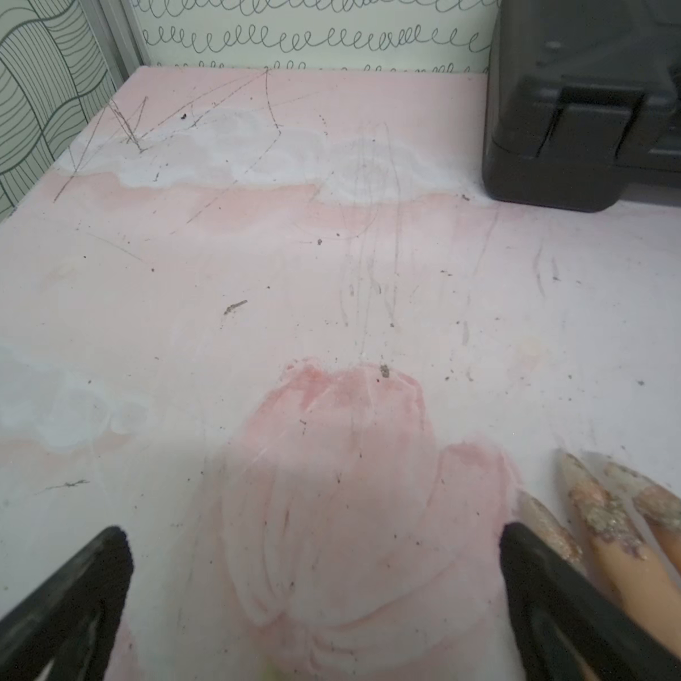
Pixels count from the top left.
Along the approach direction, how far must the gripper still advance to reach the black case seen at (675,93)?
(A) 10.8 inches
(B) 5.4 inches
(B) 5.4 inches
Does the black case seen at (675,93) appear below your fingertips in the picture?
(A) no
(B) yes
(A) no
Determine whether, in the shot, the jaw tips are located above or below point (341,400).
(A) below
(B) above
(A) below
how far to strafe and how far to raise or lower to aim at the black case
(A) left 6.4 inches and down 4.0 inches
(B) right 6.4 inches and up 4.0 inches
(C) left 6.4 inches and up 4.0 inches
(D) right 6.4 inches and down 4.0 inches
(B) right 6.4 inches and up 4.0 inches
